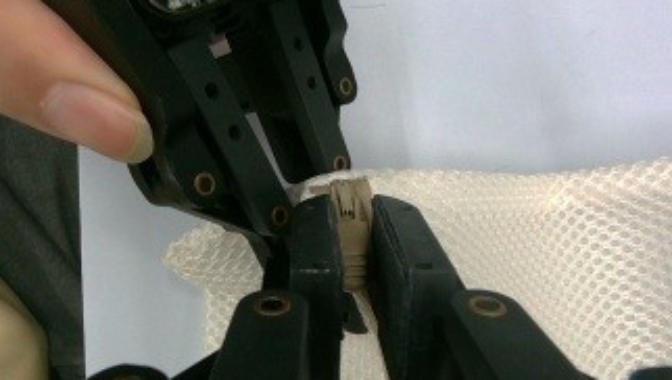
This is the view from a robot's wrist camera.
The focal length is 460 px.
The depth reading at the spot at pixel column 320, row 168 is 5.0 inches.
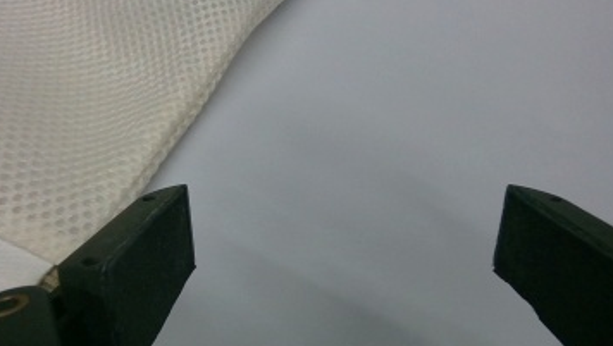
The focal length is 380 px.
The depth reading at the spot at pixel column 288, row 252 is 5.0 inches.
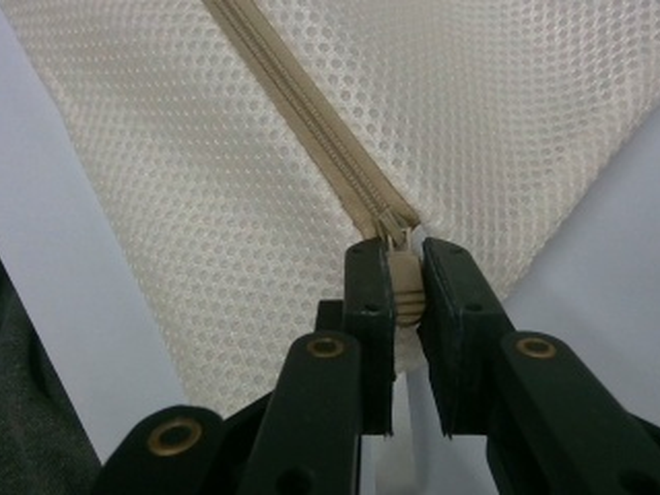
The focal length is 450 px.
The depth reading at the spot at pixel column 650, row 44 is 5.0 inches.
